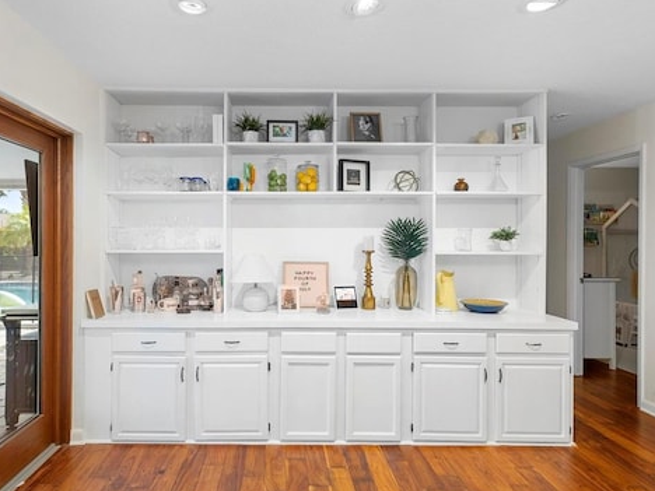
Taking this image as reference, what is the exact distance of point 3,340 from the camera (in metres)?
2.37

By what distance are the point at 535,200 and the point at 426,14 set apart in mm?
1822

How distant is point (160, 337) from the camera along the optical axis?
2954mm

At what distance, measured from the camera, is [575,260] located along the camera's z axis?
4.70 metres

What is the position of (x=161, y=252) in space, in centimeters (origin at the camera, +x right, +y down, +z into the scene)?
(-117, 5, 318)

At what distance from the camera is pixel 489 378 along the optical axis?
10.3ft

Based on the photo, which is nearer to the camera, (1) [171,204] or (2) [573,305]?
(1) [171,204]

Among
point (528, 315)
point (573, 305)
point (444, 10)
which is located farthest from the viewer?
point (573, 305)

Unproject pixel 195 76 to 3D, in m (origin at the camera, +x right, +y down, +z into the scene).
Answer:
(-0.87, -1.11, 2.96)

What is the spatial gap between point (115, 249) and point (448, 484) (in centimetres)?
262

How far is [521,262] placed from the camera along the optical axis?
3.76m

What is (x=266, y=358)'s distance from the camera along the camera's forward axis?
302 centimetres

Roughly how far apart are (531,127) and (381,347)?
1.90 metres

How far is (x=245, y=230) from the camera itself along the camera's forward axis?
3.59 m

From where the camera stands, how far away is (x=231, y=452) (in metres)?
2.90

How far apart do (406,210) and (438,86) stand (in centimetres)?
94

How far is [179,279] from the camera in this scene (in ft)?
11.3

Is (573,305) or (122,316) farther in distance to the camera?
(573,305)

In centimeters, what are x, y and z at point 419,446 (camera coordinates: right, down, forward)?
(59, 132, 309)

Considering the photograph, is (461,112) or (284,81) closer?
(284,81)

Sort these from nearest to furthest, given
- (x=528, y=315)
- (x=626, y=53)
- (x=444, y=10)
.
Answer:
(x=444, y=10)
(x=626, y=53)
(x=528, y=315)

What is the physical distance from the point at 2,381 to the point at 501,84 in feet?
11.7

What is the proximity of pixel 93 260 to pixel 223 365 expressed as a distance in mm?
1157
